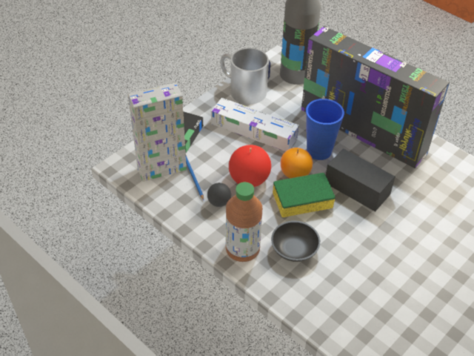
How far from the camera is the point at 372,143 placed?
1447 millimetres

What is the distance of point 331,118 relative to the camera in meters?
1.406

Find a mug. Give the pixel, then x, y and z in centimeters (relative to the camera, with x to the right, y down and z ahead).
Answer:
(247,81), at (2.3, -20.6, 148.9)

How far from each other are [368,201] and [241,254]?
0.903 ft

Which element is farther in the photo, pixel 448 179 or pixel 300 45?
pixel 300 45

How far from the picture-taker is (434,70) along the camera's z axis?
8.915 ft

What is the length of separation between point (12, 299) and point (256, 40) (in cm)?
170.2

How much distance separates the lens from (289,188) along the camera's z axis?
1.329 m

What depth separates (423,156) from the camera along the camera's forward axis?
1.422m

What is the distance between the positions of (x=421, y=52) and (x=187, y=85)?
0.954m

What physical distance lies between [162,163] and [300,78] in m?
0.407

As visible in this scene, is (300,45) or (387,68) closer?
(387,68)

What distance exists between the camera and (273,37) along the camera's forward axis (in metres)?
2.846

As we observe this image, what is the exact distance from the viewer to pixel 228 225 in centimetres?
119.7

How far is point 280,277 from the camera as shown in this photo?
1.231 meters

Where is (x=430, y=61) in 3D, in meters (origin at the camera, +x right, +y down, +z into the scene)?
(0.763, -0.457, 2.755)

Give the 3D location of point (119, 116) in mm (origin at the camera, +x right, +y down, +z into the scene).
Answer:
(-421, -219, 2511)

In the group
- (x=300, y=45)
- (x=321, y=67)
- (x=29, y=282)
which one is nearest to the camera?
(x=29, y=282)
